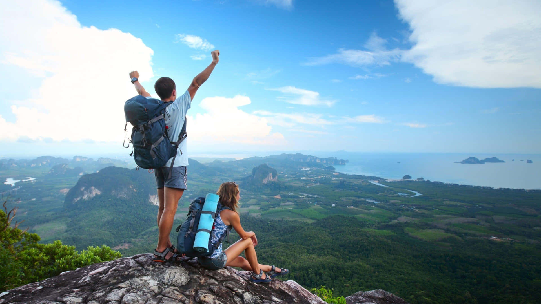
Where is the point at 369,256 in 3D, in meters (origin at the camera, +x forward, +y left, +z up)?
(35.94, -15.89, -16.84)

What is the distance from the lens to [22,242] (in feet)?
21.1

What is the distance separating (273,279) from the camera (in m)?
4.12

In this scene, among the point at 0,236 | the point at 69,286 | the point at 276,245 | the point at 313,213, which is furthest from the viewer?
the point at 313,213

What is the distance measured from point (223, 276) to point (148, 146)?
7.48ft

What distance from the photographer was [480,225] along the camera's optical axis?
185 ft

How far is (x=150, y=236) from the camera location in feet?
169

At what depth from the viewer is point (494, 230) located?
172 feet

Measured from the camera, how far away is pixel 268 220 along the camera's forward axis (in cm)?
6144

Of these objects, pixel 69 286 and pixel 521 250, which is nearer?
pixel 69 286

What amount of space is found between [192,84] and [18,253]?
6363mm

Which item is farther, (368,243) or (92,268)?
(368,243)

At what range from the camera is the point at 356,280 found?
2584 centimetres

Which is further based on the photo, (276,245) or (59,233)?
(59,233)

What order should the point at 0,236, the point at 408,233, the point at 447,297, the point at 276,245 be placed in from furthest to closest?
the point at 408,233 → the point at 276,245 → the point at 447,297 → the point at 0,236

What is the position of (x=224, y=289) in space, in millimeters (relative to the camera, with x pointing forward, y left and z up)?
(3201, 660, -1976)

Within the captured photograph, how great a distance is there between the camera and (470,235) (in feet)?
164

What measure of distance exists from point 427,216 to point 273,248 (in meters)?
52.2

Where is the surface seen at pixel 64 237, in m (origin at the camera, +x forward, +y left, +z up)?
(50.88, 46.87, -19.54)

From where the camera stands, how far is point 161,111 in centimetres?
302

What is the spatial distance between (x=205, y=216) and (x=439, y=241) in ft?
193

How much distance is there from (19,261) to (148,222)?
231ft

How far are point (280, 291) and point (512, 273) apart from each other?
47.4 meters
